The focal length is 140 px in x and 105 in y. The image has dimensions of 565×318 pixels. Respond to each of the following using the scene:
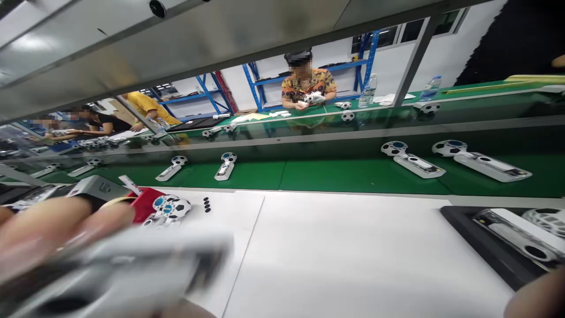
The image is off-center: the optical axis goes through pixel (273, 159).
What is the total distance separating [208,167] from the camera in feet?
2.33

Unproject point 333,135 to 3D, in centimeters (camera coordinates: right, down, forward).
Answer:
(50.4, -26.8, 116.2)

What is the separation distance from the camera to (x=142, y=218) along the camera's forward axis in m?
0.39

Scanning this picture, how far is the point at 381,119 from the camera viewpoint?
999mm

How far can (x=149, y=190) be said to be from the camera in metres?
0.43

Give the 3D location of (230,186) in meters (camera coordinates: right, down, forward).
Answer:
(-0.166, 0.136, 0.540)

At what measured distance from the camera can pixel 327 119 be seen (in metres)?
1.30

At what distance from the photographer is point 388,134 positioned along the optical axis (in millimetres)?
921

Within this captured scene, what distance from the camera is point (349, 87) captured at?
2917 millimetres

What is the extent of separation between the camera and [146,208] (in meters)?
0.41

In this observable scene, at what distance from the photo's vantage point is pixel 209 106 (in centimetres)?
372.8
